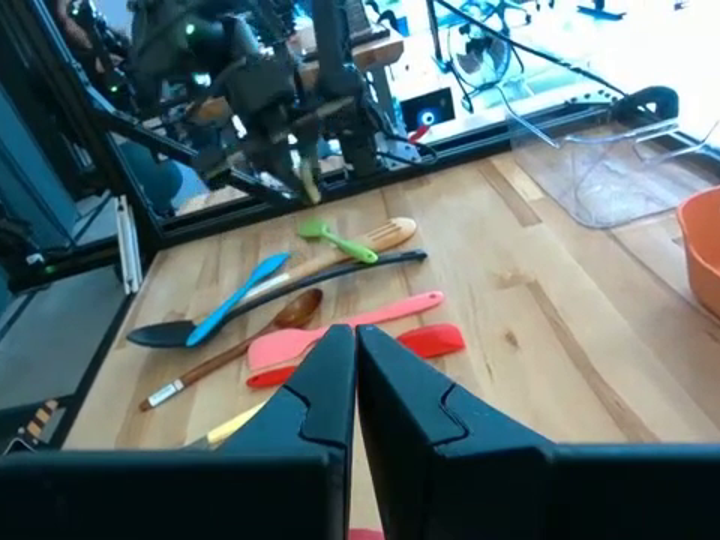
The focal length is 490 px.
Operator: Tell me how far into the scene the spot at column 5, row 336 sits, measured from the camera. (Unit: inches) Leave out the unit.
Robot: 98.9
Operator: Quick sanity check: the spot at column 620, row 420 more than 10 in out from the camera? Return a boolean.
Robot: True
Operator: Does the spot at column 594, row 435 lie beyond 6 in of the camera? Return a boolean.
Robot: True
